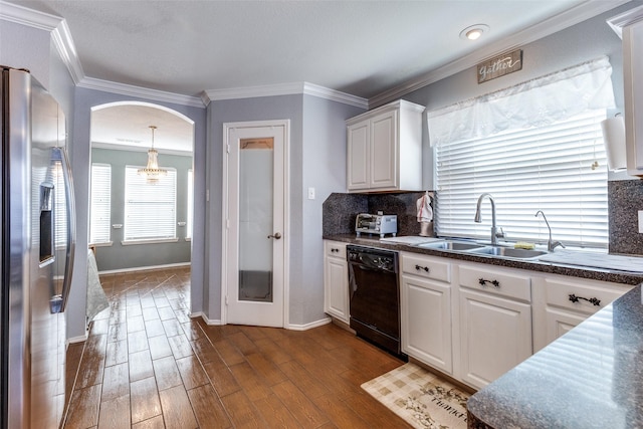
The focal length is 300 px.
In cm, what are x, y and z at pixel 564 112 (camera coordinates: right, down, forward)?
(158, -67, 195)

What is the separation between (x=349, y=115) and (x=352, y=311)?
2.06 meters

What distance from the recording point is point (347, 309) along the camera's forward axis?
9.11 ft

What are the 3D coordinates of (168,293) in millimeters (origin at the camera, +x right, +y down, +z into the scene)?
(-2139, 1108, 4184)

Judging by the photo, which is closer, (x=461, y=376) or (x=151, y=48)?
(x=461, y=376)

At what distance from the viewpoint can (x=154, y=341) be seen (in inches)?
105

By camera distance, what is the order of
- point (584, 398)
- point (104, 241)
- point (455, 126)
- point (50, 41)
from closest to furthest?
point (584, 398), point (50, 41), point (455, 126), point (104, 241)

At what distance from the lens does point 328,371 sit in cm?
218

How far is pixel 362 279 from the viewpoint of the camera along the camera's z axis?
2.57 m

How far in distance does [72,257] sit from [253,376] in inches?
53.7

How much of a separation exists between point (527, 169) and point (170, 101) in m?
3.37

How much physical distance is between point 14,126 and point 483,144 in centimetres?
278

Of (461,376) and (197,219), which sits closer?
(461,376)

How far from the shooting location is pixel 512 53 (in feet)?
7.29

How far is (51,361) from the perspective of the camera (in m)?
1.30

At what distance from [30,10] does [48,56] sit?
0.82ft

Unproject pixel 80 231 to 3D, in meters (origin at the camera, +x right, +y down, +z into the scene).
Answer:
(-2.18, 0.15, 2.72)

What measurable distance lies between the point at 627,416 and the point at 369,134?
9.12 ft

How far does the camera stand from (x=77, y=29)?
2047mm

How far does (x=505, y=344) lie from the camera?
1659 mm

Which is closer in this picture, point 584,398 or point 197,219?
point 584,398

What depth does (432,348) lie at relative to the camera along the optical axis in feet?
6.75

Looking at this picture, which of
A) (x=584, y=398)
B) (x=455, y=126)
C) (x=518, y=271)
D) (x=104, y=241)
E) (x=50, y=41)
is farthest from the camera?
(x=104, y=241)
